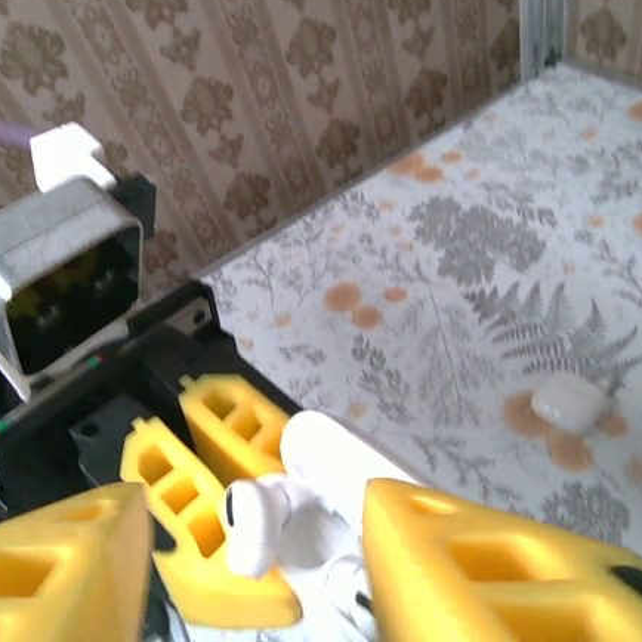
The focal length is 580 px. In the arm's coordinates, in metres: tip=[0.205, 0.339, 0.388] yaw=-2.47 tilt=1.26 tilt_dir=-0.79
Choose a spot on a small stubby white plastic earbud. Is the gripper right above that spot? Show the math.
Small stubby white plastic earbud: pixel (259, 519)
Where the gripper would land: (327, 599)
Offset right in the picture ≈ -0.010 m
Offset up in the picture ≈ 0.013 m
Picture right, in the arm's axes = (cos(yaw), sin(yaw)) = (cos(-2.47), sin(-2.47)) = (-0.783, -0.622)
Picture up, in the arm's axes = (-sin(yaw), cos(yaw)) = (0.622, -0.783)
Move = offset right × picture right + offset up × picture up = -0.010 × (-0.783, -0.622) + 0.013 × (0.622, -0.783) = (0.016, -0.004) m
Goal = tip + move = (0.205, 0.339) + (0.016, -0.004) = (0.221, 0.335) m
Distance to move = √(0.016² + (-0.004)²) = 0.016 m
Lined up (within 0.02 m)? 0.016 < 0.02, so yes
